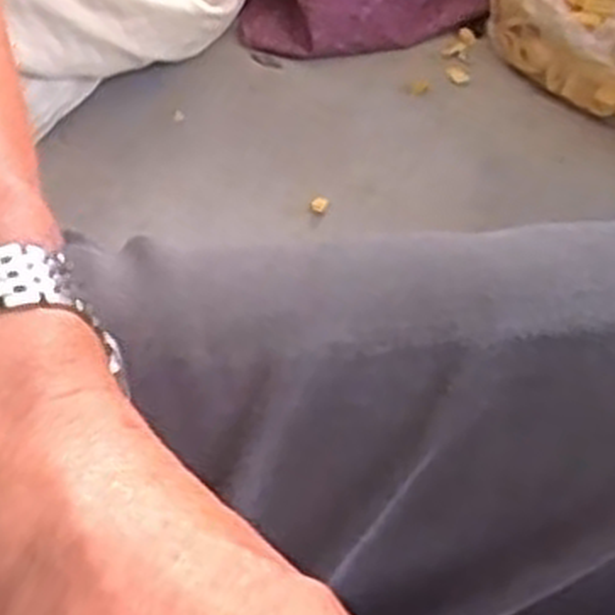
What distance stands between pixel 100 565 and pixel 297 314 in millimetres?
146

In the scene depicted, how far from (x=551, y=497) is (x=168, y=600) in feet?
0.504

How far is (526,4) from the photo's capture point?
1.031 m

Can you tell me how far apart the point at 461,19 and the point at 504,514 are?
857 millimetres

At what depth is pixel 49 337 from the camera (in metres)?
0.241

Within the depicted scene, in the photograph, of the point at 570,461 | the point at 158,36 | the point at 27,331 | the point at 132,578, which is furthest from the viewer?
the point at 158,36

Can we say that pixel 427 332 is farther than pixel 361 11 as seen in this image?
No

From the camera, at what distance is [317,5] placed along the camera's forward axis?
3.459 ft

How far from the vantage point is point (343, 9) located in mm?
1052

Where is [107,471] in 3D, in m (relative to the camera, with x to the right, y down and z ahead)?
(-0.040, 0.032, 0.225)

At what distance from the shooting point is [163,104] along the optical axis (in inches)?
41.45

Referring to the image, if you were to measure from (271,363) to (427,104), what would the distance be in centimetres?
76.7

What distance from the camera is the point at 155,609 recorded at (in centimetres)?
20.6

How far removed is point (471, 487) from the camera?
33.2cm

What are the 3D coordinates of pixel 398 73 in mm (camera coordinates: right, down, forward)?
(93, -238, 1076)

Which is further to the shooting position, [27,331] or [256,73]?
[256,73]

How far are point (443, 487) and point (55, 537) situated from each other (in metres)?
0.151

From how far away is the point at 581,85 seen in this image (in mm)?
1018

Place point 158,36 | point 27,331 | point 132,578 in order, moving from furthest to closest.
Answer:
point 158,36 → point 27,331 → point 132,578

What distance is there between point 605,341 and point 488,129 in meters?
0.737

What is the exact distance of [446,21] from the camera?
1096 millimetres

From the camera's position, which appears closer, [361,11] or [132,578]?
[132,578]

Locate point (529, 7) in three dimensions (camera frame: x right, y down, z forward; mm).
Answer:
(219, -296, 1030)
